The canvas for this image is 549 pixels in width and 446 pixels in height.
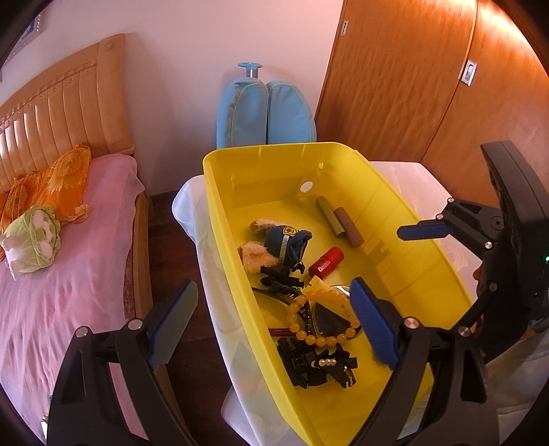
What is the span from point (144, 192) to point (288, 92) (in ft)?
2.961

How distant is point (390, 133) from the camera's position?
744 millimetres

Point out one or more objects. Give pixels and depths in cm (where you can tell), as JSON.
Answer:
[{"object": "blue suitcase", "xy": [264, 113], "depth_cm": 73.1}, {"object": "yellow bin", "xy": [275, 151], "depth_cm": 28.2}, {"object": "bed", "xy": [86, 274]}, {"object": "yellow bead bracelet", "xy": [311, 338]}]

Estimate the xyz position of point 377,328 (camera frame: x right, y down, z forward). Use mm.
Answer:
(46, 45, 74)

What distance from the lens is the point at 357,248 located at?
32.6 cm

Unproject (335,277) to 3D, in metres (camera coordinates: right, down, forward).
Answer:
(0.090, 0.076, 0.286)

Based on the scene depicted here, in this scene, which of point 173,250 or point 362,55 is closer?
point 362,55

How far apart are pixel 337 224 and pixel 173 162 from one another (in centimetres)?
109.4

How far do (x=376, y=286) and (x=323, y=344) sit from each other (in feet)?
0.467

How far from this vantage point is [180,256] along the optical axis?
1055 millimetres

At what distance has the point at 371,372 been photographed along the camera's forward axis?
0.651 feet

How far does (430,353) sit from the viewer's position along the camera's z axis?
0.051 meters

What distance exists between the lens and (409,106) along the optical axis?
606 mm

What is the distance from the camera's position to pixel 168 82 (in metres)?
0.736

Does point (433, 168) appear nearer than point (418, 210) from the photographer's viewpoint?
No

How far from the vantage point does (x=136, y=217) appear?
81.1 centimetres

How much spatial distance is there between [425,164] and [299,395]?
85.8 cm

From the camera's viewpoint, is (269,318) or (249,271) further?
(249,271)
